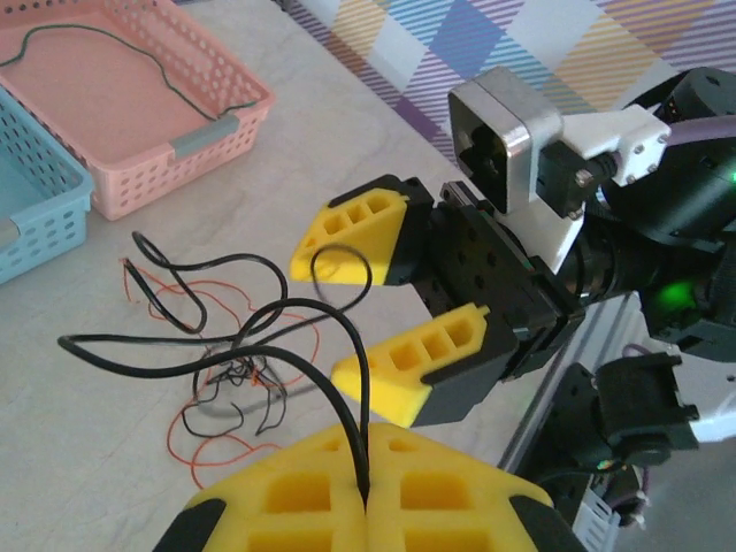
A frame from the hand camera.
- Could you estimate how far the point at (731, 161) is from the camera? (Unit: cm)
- Approximately 17.4 centimetres
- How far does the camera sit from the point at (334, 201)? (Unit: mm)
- Approximately 222 millimetres
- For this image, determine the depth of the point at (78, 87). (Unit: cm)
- Approximately 48.6 centimetres
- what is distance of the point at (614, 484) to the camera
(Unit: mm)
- Approximately 490 millimetres
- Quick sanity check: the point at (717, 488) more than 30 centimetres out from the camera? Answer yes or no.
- Yes
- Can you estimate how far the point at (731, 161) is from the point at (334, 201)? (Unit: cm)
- Approximately 16.5 centimetres
